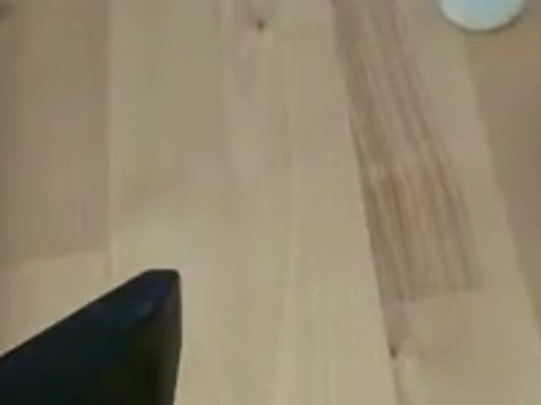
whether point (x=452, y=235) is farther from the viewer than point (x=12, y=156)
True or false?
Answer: false
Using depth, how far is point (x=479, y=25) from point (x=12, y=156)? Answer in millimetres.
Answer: 189 millimeters
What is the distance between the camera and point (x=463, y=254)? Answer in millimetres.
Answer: 290 millimeters
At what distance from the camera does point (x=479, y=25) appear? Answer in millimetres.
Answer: 323 millimeters
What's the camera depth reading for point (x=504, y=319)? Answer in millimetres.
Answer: 276 millimeters
